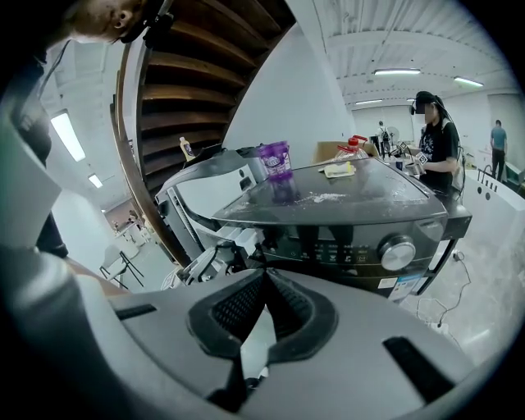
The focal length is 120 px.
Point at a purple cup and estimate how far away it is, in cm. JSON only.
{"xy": [274, 157], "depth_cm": 57.3}
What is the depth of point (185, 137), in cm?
124.4
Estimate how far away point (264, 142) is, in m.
1.505
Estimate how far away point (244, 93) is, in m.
1.243
